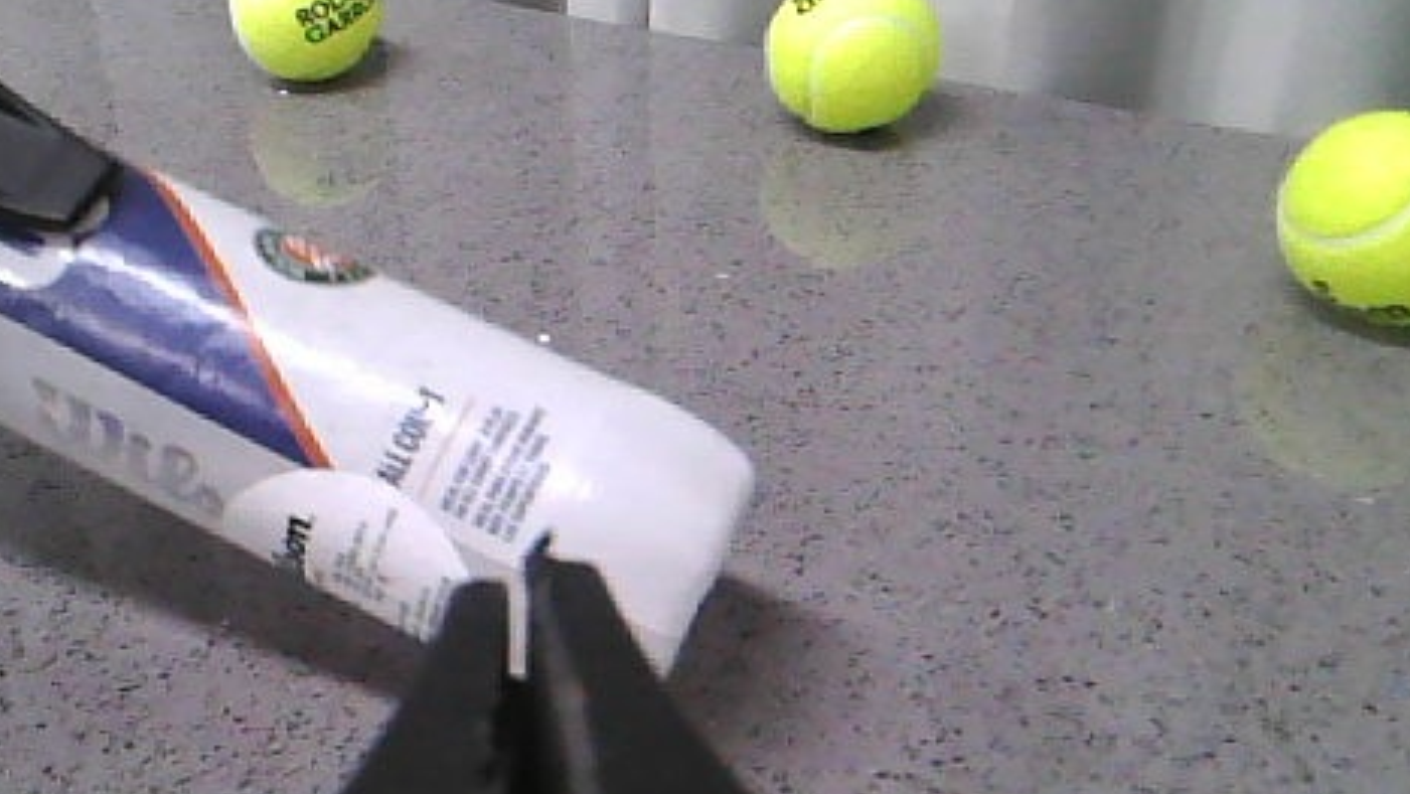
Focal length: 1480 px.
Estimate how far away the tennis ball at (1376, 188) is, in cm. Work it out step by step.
Actual size ≈ 6.7 cm
Edges: (1376, 113), (1376, 321)
Apparent size = 321 - 113 = 208 px
Distance = focal length · actual size / apparent size = 1480 · 6.7 / 208 = 47.7 cm
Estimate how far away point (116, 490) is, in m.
0.439
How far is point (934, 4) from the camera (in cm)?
67.0
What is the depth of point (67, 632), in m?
0.391
